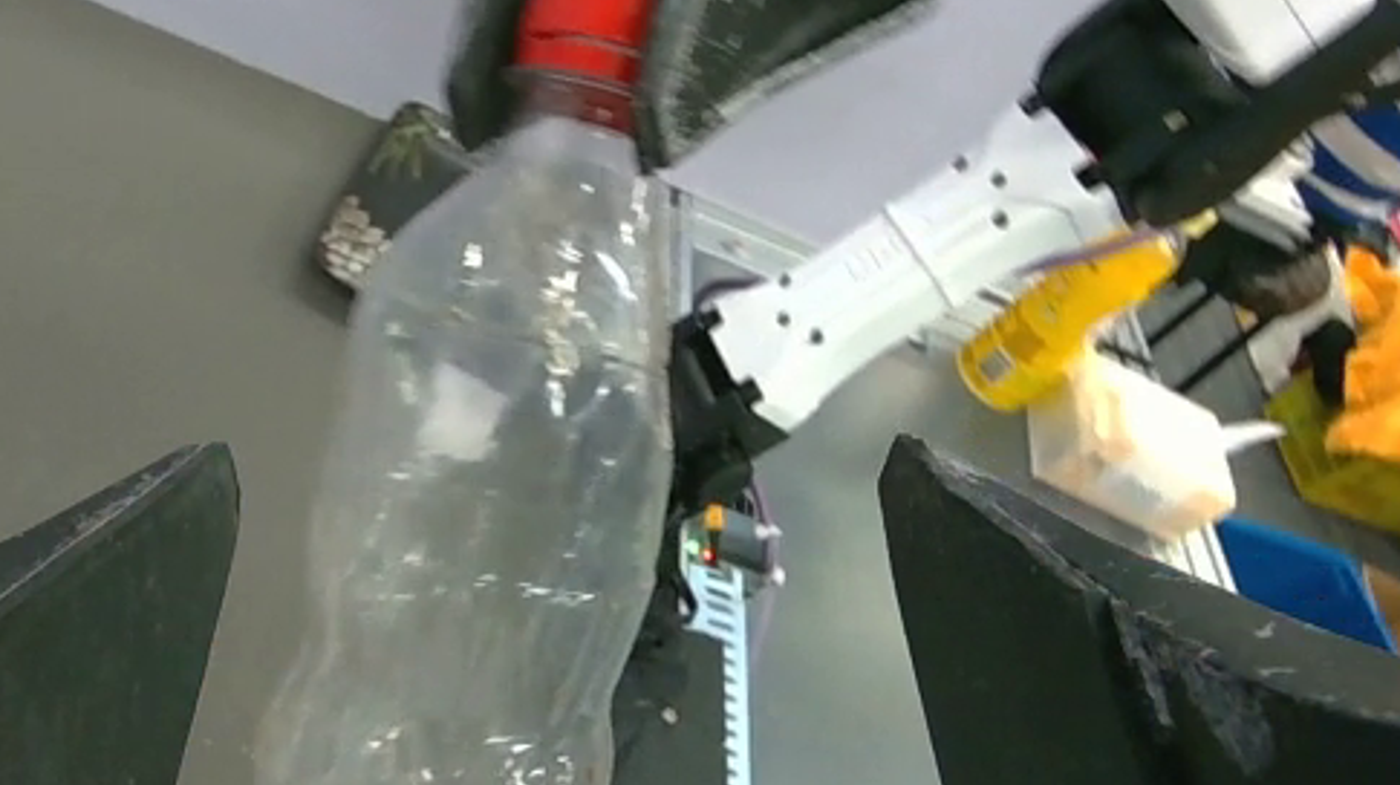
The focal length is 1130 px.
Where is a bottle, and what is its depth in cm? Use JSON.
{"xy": [489, 512], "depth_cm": 16.7}
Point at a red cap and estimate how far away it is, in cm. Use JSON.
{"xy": [584, 12], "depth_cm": 18.0}
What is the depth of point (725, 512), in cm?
72.2
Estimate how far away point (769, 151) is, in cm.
88.3
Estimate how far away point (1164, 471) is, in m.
0.844
